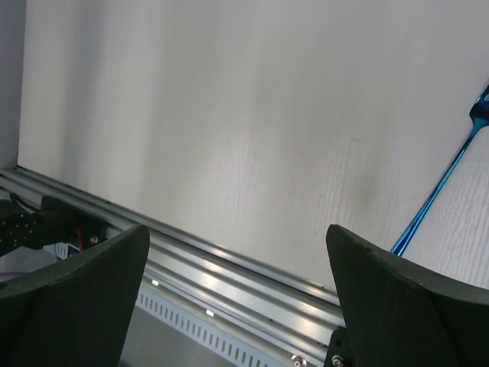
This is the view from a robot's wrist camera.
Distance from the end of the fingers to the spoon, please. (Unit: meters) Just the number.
0.265

